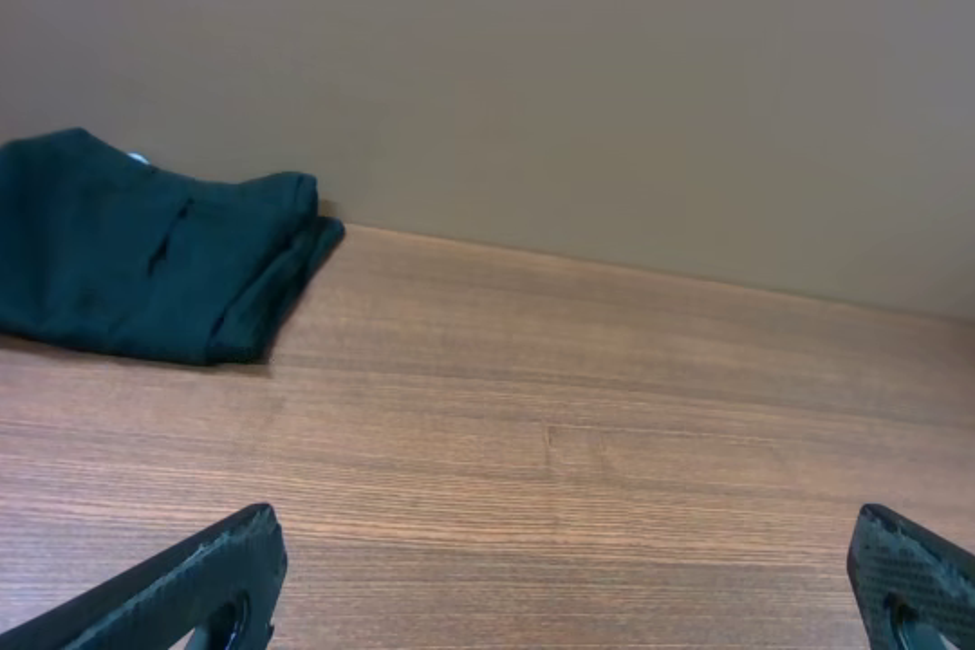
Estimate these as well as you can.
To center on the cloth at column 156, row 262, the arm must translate left.
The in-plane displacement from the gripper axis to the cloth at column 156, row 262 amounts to 29.1 cm to the left and 6.7 cm down.
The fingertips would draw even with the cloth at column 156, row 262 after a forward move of 31.3 cm.
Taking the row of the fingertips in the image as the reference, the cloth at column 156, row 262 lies above it.
